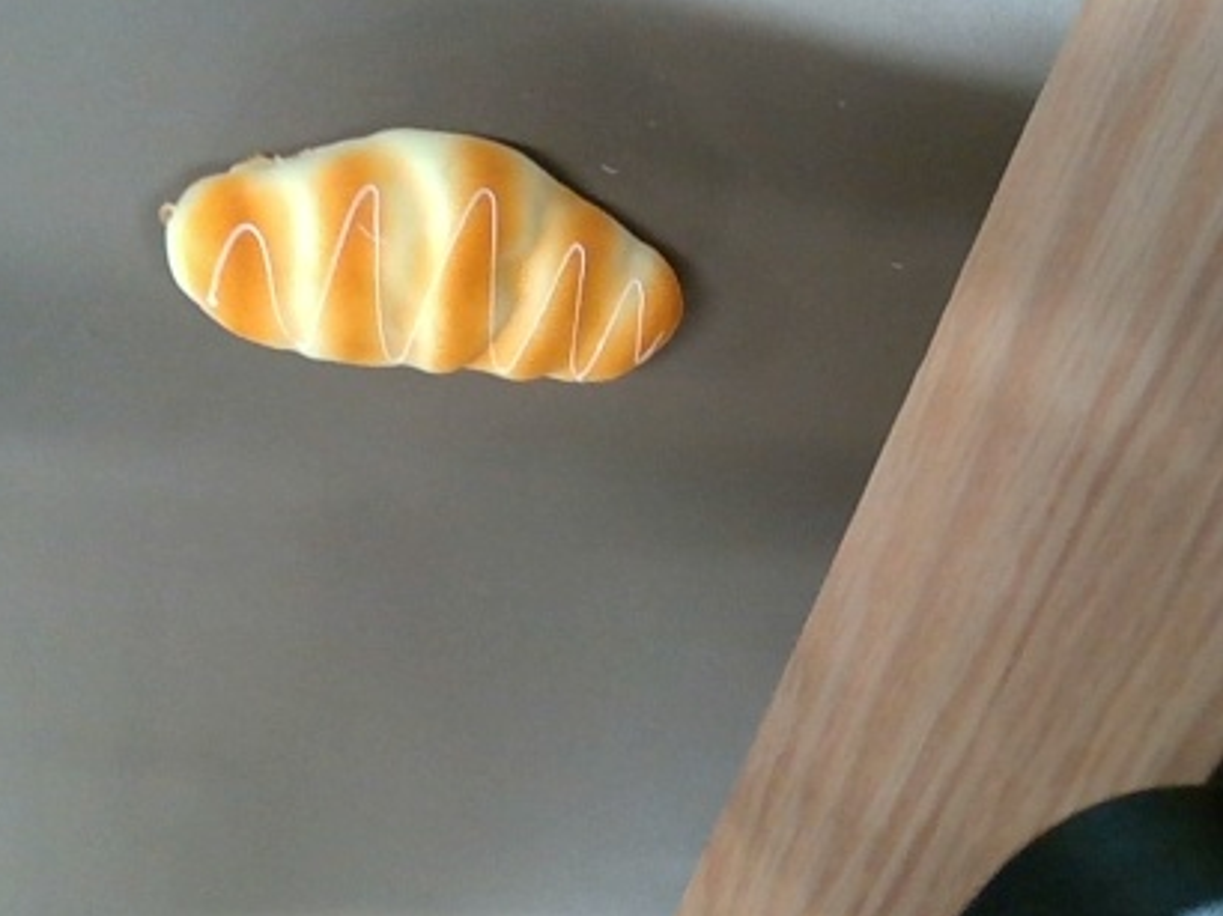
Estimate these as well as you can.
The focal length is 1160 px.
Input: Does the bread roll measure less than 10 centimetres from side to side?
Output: yes
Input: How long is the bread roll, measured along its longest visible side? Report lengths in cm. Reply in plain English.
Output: Maybe 13 centimetres.
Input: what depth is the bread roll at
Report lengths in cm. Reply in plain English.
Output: 29 centimetres or so.
